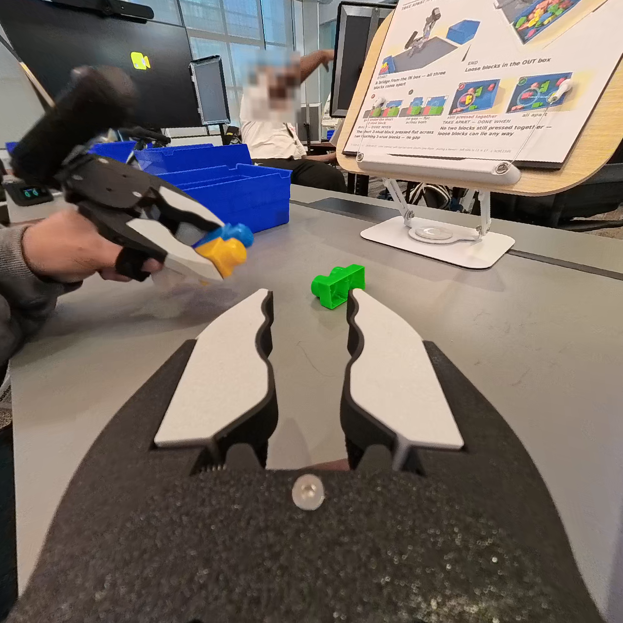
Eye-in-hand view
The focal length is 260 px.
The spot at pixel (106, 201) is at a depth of 9 in.
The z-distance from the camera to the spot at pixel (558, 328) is 10 in.
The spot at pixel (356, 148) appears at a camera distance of 16 in.
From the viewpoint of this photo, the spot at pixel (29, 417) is 8 in away.
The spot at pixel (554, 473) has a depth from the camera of 6 in.
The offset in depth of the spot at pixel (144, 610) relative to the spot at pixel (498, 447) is -1 in.
